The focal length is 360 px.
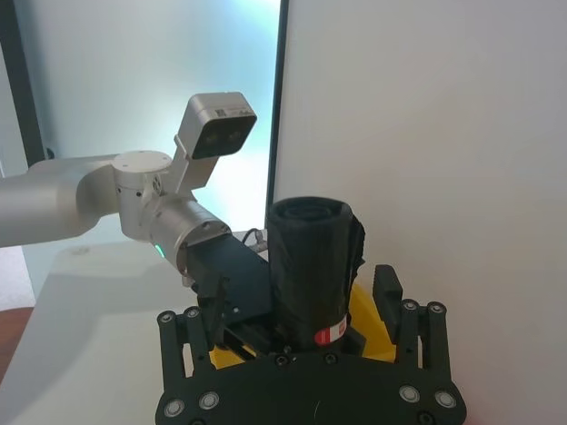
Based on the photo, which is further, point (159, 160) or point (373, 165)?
point (373, 165)

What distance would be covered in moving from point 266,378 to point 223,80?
2.898 ft

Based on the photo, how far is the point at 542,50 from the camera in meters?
0.286

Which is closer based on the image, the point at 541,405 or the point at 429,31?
the point at 541,405

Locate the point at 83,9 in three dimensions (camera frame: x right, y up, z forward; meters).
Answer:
(-0.427, 0.433, 0.753)

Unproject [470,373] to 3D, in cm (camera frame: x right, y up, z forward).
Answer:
(19.6, -17.0, 37.2)

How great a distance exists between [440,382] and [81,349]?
20.54 inches

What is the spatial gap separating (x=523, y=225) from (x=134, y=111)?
33.62 inches

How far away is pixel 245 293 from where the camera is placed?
0.232 m

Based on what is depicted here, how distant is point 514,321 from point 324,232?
259 millimetres

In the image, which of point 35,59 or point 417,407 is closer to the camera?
point 417,407

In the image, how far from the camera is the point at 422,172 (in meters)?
0.427

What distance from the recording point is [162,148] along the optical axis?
0.938m

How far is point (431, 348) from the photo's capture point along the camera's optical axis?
0.128 metres

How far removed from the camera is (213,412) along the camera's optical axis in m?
0.104

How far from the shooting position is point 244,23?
83.9cm

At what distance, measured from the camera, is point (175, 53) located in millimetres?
841

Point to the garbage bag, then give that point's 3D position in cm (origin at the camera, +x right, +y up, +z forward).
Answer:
(310, 267), at (1.3, -2.7, 17.3)
